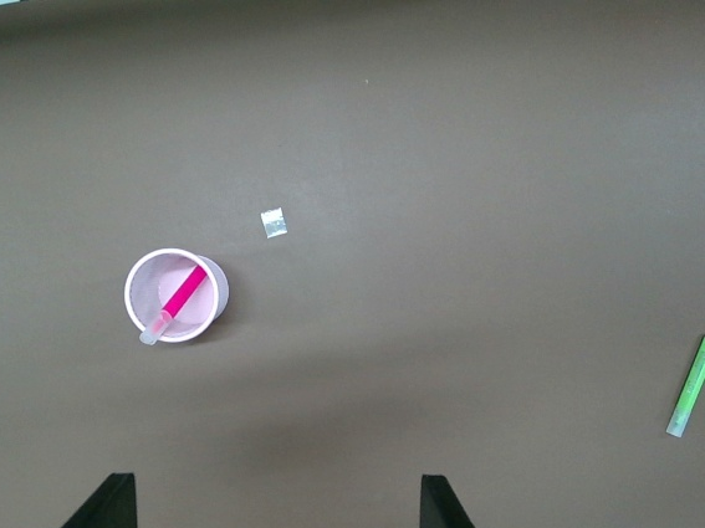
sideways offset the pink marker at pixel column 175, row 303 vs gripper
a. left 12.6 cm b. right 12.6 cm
a. left 12.6 cm
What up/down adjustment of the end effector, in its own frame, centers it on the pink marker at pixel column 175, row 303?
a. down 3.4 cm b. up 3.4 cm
b. up 3.4 cm
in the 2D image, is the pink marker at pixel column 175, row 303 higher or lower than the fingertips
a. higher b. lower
a. higher
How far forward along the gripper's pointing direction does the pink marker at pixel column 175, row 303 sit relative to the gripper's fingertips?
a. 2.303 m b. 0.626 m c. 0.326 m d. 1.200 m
c. 0.326 m
